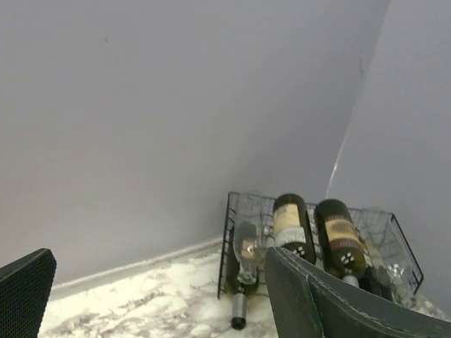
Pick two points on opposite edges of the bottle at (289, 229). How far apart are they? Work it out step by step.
True span ≈ 7.3 cm
Edges: (273, 233), (310, 226)
Apparent span = sqrt((310 - 273)^2 + (233 - 226)^2) = 38 px
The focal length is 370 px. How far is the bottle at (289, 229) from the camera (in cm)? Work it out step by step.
Depth = focal length * true span / apparent span = 370 * 7.3 / 38 = 71.1 cm
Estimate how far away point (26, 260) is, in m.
0.123
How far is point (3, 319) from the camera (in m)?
0.105
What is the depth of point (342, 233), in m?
0.703
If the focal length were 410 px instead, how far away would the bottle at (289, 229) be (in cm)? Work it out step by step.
Depth = focal length * true span / apparent span = 410 * 7.3 / 38 = 78.8 cm
